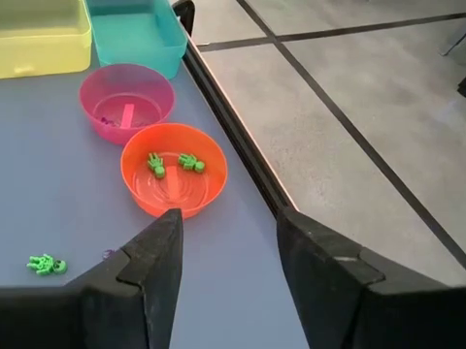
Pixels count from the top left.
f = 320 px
As shown by the wrist cam, the gripper reaches the small green skeleton seen at <48, 266> in aim by moving down.
Lining the jaws up with the pink bowl seen at <125, 91> requires a translation of 0.116 metres left and 0.006 metres up.
The small green skeleton seen at <48, 266> is positioned to the gripper's left.
Measured left/right from the fingertips, the orange bowl seen at <187, 189> sits 0.025 metres left.
Along the tool axis, the small green skeleton seen at <48, 266> sits beyond the tool tip by 0.153 metres.
